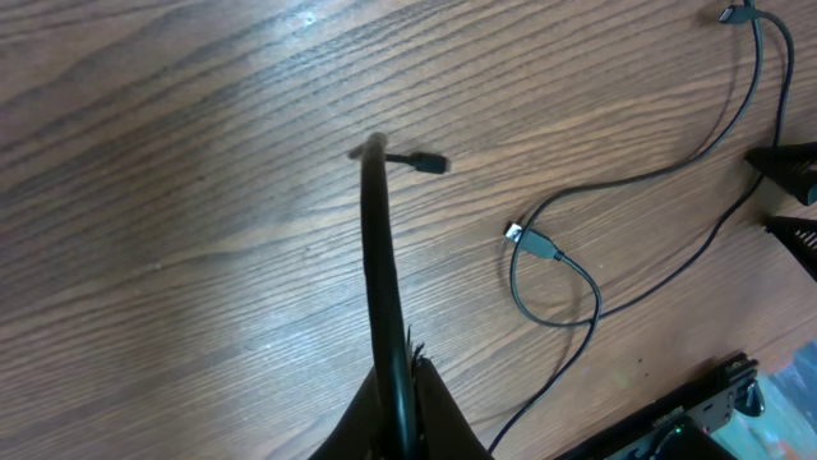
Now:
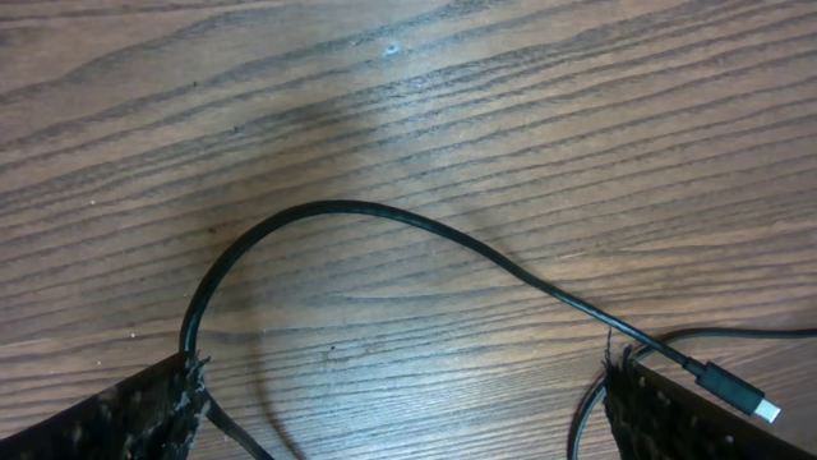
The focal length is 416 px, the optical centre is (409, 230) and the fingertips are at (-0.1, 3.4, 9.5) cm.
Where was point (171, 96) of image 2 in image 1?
[148, 81]
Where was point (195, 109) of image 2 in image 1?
[169, 89]
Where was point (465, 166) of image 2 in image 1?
[378, 101]
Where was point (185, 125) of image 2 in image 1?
[164, 103]
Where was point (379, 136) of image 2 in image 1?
[312, 88]
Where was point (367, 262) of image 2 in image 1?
[320, 182]
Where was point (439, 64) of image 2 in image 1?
[347, 27]
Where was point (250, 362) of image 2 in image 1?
[250, 270]
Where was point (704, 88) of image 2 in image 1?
[536, 19]
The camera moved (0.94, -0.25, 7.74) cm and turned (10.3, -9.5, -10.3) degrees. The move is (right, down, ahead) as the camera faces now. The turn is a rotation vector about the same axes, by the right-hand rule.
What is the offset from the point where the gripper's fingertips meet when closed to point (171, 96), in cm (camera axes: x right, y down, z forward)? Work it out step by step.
Match in image 1: (148, 81)
Lens distortion: small
Corrected for the turn = (148, 81) rotated by (-10.3, 9.5, 10.3) degrees = (266, 136)
Shift in x = 266 − 171 = 95 px
Pixels from centre = 266 − 409 = -143 px
Depth = (focal length × move right − pixels from centre × move ahead) / shift = (416 × 0.94 − (-143) × 7.74) / 95 = (391.04 − (-1106.82)) / 95 = 1497.86 / 95 = 15.8 cm
Right of the camera = (x − centre x) × depth / focal length = (171 − 409) × 15.8 / 416 = -9.0 cm
Down from the camera = (y − centre y) × depth / focal length = (96 − 230) × 15.8 / 416 = -5.1 cm
Offset = (right, down, depth) − fingertips = (-9.0, -5.1, 15.8) − (-0.1, 3.4, 9.5) = (-8.9, -8.5, 6.3) cm
Would closing now pinch that exact spot? no
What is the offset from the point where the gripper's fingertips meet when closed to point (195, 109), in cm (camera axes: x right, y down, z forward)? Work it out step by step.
Match in image 1: (169, 89)
Lens distortion: small
Corrected for the turn = (169, 89) rotated by (-10.3, 9.5, 10.3) degrees = (281, 145)
Shift in x = 281 − 195 = 86 px
Pixels from centre = 281 − 409 = -128 px
Depth = (focal length × move right − pixels from centre × move ahead) / shift = (416 × 0.94 − (-128) × 7.74) / 86 = (391.04 − (-990.72)) / 86 = 1381.76 / 86 = 16.1 cm
Right of the camera = (x − centre x) × depth / focal length = (195 − 409) × 16.1 / 416 = -8.3 cm
Down from the camera = (y − centre y) × depth / focal length = (109 − 230) × 16.1 / 416 = -4.7 cm
Offset = (right, down, depth) − fingertips = (-8.3, -4.7, 16.1) − (-0.1, 3.4, 9.5) = (-8.2, -8.1, 6.6) cm
Would closing now pinch that exact spot? no
